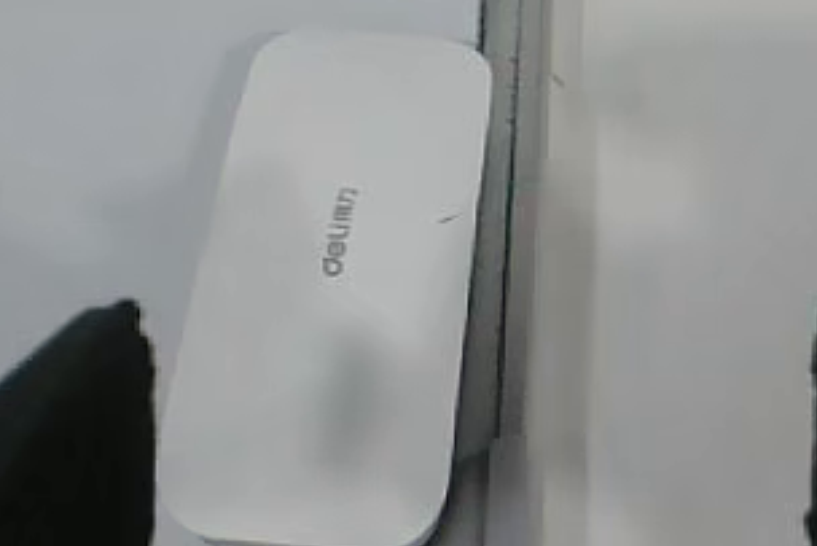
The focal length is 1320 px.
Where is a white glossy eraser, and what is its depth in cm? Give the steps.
Pixel: (307, 426)
Opposite edges: (196, 279), (466, 309)
Apparent size = √((466 − 196)² + (309 − 279)²) = 272 px
True size ≈ 5.9 cm
Distance = focal length × true size ÷ apparent size = 1320 × 5.9 ÷ 272 = 28.6 cm
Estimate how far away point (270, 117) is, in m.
0.316
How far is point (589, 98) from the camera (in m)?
0.373
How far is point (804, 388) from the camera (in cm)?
32.6
